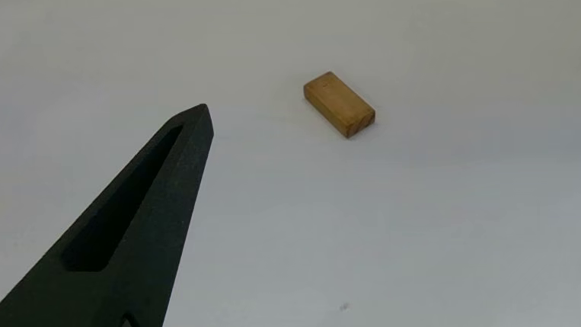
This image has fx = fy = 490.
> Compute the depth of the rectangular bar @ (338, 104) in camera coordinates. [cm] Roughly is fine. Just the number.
39
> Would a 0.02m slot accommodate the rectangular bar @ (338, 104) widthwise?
nope
